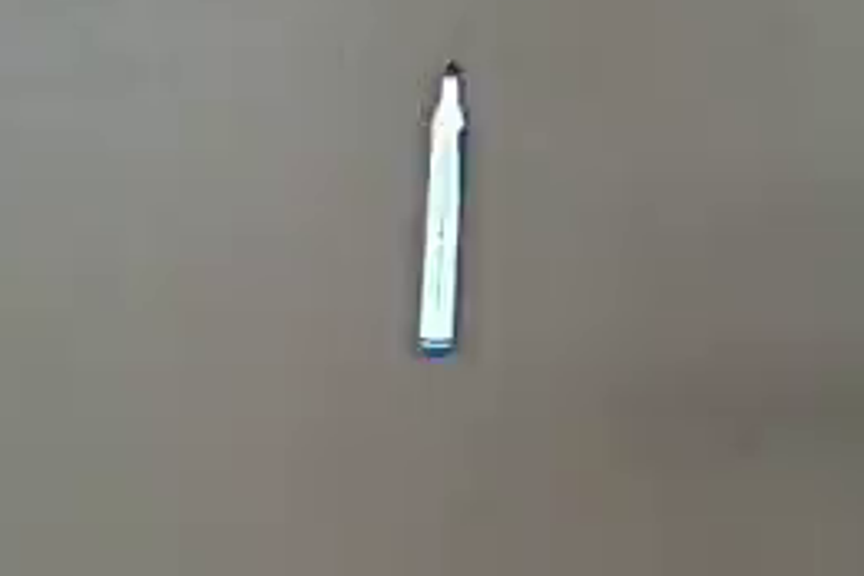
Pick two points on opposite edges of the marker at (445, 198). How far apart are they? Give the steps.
Actual span ≈ 13.7 cm
Opposite edges: (437, 355), (452, 64)
Span in pixels = √((452 − 437)² + (355 − 64)²) = 291 px
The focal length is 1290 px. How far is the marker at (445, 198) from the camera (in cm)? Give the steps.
Distance = focal length × actual span / span in pixels = 1290 × 13.7 / 291 = 60.7 cm
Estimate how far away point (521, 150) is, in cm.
60.6
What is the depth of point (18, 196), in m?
0.618
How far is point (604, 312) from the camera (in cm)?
61.3
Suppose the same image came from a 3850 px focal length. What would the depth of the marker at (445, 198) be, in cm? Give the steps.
Distance = focal length × actual span / span in pixels = 3850 × 13.7 / 291 = 181.3 cm
